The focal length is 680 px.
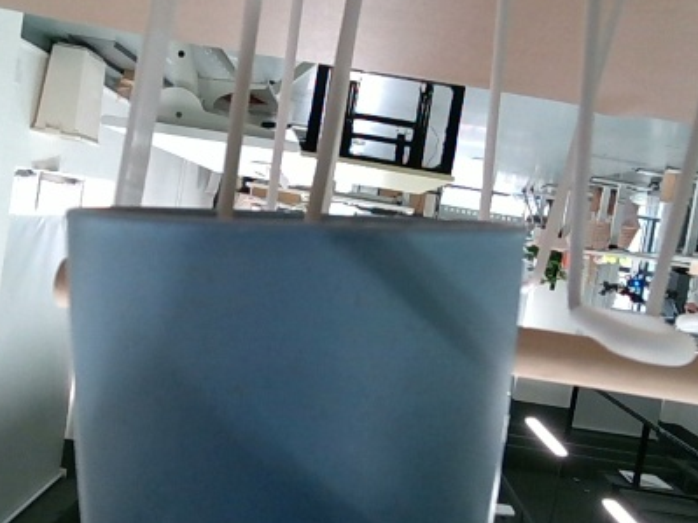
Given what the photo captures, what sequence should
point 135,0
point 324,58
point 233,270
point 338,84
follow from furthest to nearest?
1. point 324,58
2. point 135,0
3. point 338,84
4. point 233,270

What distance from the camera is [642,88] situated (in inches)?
20.17

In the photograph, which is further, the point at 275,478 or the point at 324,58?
the point at 324,58

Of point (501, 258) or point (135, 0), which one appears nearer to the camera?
point (501, 258)

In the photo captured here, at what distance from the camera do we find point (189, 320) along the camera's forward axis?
0.291 ft

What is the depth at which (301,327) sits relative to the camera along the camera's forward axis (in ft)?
0.290

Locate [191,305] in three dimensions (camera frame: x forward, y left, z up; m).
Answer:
(0.088, 0.021, -0.006)

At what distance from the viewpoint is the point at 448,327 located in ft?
0.315

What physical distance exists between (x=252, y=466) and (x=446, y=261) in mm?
38

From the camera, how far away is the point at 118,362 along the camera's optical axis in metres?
0.094

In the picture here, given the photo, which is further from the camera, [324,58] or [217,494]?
[324,58]

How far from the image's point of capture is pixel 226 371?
0.089m

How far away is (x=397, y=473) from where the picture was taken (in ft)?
0.314

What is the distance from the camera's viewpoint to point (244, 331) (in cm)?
8.8

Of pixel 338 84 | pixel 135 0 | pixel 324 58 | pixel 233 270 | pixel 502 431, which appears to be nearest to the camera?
pixel 233 270

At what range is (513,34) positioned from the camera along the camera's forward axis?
0.432 metres

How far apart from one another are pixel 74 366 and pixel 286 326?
0.124 feet

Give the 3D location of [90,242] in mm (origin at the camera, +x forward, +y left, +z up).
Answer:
(95, 36, 3)

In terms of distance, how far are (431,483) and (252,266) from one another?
0.138 feet

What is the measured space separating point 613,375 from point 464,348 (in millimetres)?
96

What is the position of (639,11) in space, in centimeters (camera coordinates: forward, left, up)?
(35.9, -15.4, 13.3)

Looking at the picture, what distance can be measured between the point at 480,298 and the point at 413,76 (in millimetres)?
523

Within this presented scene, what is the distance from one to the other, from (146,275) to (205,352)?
13 millimetres
